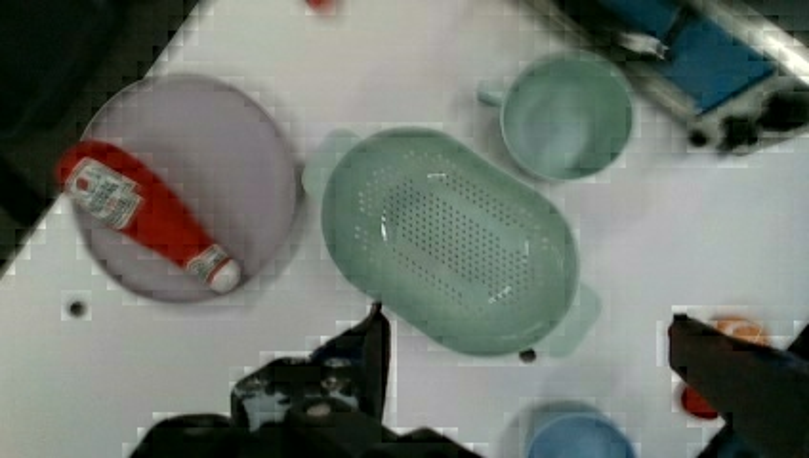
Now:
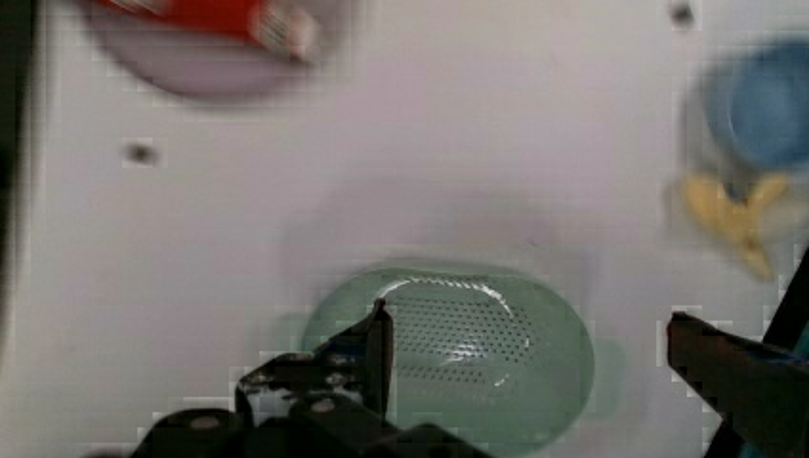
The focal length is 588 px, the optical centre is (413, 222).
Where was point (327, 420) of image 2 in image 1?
on the gripper
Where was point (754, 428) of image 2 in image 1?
on the gripper
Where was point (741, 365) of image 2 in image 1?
on the gripper
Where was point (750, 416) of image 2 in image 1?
on the gripper
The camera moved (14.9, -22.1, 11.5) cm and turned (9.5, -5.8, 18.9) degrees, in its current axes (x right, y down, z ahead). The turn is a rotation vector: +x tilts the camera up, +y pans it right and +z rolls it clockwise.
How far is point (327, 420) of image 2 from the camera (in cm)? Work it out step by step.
Match in image 1: it moves with the camera, so can't triangulate
Depth by eye ≈ 9.8 cm
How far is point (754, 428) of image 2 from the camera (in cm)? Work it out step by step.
Match in image 1: it moves with the camera, so can't triangulate
Depth by eye ≈ 13.1 cm
